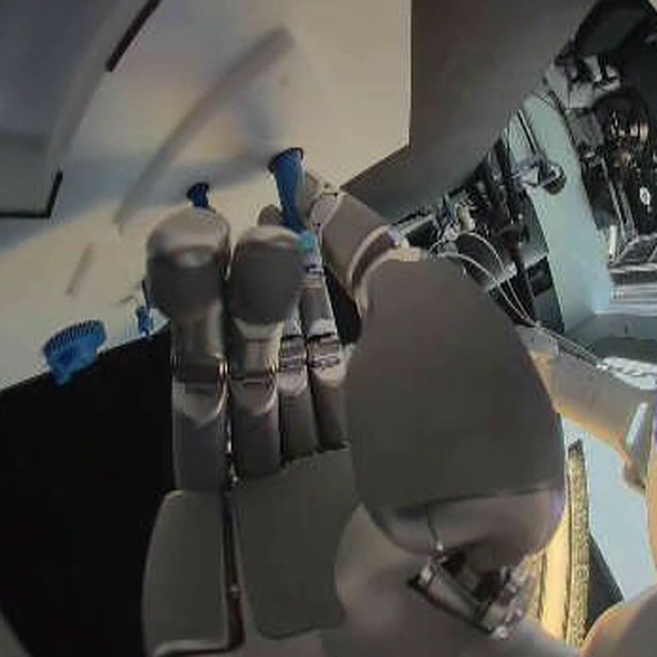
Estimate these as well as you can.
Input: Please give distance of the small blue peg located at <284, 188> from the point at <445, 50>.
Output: 4.4 inches.
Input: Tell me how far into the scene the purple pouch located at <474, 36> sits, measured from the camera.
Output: Not in the image.
